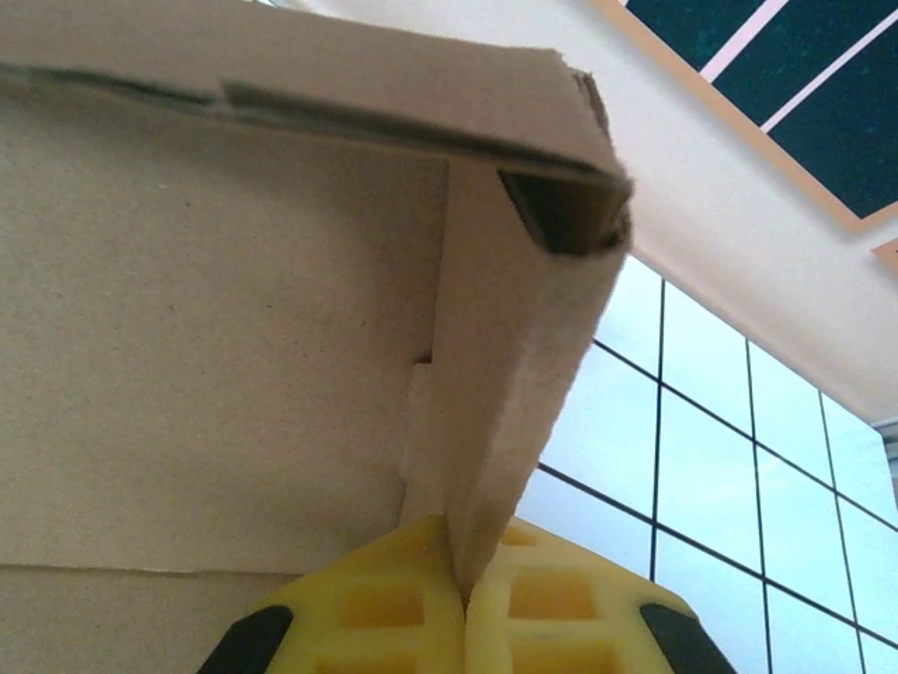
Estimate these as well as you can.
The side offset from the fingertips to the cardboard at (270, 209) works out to 0.032 meters left.
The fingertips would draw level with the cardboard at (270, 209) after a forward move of 0.026 meters.
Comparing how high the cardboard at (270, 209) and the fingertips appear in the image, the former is higher.
